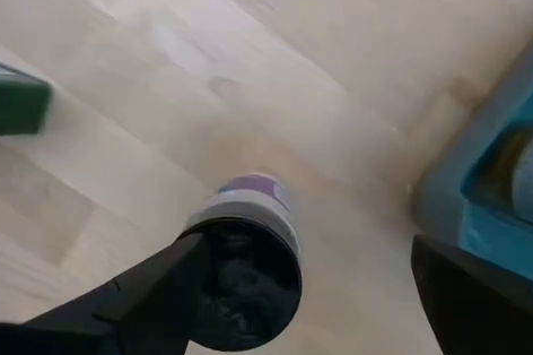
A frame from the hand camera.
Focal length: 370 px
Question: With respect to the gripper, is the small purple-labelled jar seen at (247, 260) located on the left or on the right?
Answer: From what I can see, left.

